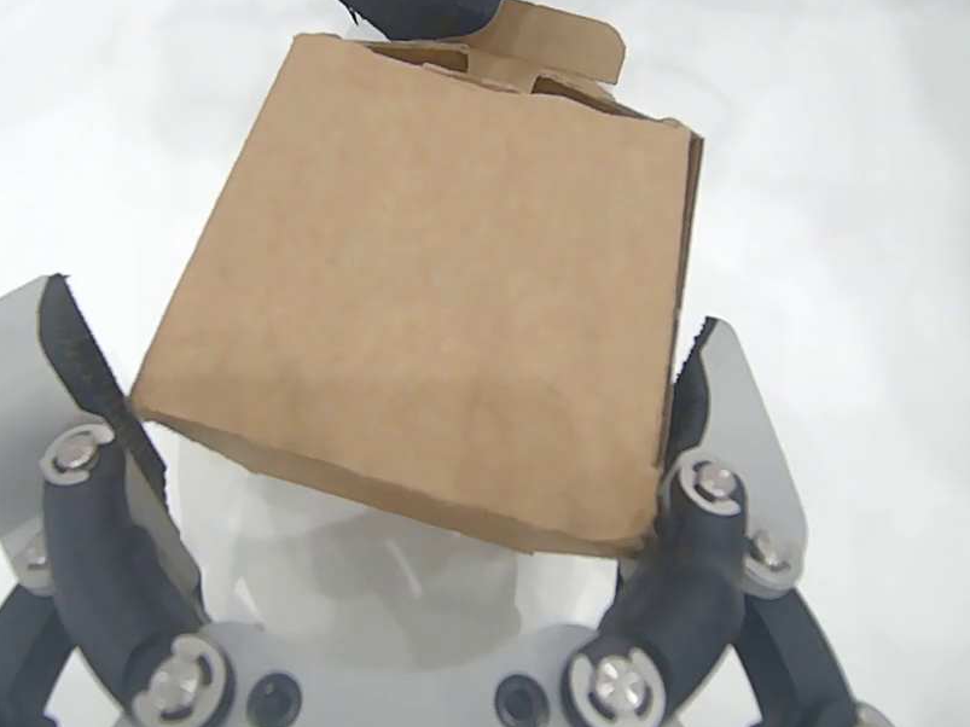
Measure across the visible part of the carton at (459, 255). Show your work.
Real size ≈ 8.1 cm
Edges: (225, 185), (678, 322)
Size in the image = sqrt((678 - 225)^2 + (322 - 185)^2) = 473 px
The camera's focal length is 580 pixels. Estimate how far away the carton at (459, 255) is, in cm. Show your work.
Depth = focal length * real size / size in the image = 580 * 8.1 / 473 = 9.9 cm
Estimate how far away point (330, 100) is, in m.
0.11
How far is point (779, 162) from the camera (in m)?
0.21
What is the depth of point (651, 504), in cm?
8.5
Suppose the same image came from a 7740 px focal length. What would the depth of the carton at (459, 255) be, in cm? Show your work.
Depth = focal length * real size / size in the image = 7740 * 8.1 / 473 = 132.5 cm
